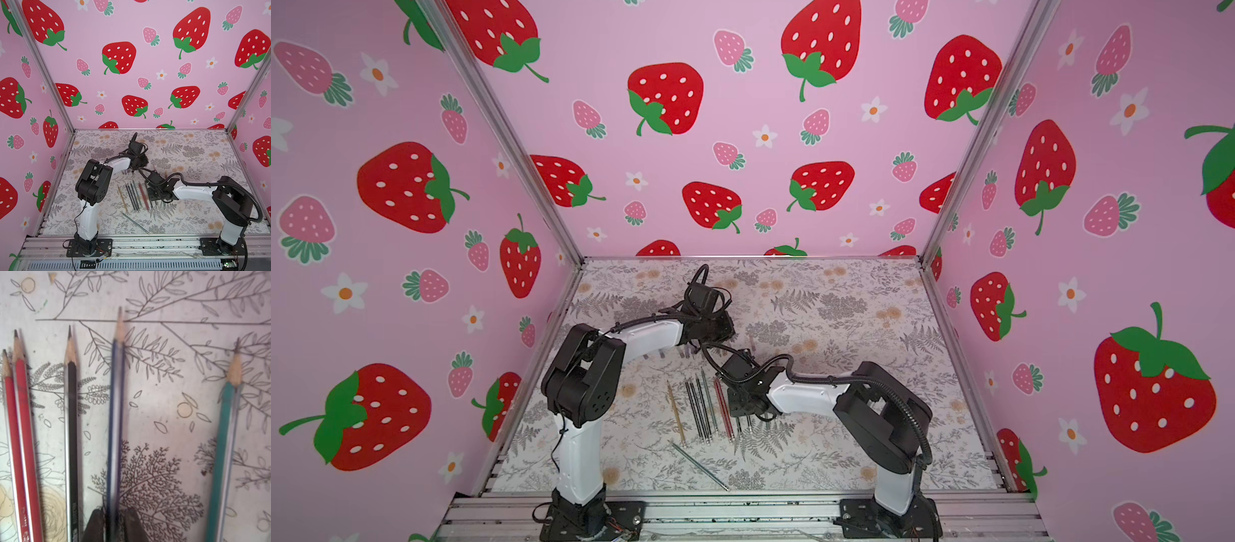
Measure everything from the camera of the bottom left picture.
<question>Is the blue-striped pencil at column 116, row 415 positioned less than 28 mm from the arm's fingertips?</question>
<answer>Nope.</answer>
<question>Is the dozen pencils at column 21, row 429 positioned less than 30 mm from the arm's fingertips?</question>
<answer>Nope.</answer>
